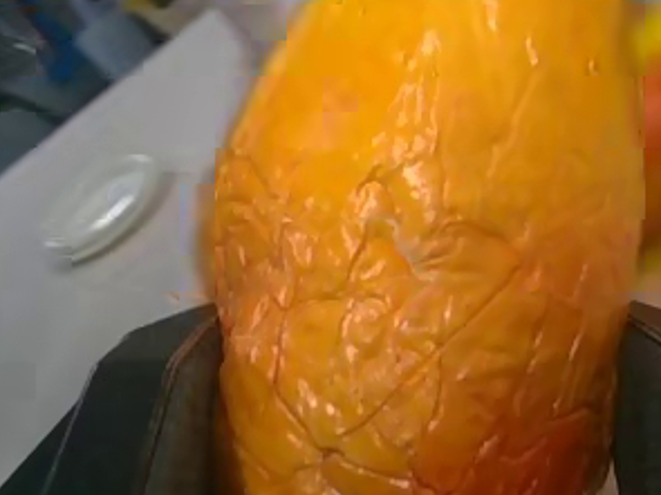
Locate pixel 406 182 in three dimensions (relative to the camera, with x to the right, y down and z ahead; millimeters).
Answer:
(7, -6, 77)

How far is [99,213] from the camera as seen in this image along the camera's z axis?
0.559 meters

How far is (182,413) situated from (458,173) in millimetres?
31

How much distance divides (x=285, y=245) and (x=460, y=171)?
17 millimetres

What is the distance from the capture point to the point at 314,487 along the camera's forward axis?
75 mm

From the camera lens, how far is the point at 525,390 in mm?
77

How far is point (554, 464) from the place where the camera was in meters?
0.080

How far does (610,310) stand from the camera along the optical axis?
0.278ft

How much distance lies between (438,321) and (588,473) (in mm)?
24

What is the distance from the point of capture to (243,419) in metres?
0.080

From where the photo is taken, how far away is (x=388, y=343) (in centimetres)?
7.5

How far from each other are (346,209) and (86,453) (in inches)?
1.16

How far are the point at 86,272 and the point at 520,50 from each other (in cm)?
48.0

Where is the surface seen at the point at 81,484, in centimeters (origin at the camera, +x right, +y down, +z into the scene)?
(-1.8, 1.7, 6.4)

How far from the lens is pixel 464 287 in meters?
0.076

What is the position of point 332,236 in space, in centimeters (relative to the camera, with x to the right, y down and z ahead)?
(0.0, -0.1, 7.8)

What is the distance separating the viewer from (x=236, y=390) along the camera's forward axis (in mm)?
81
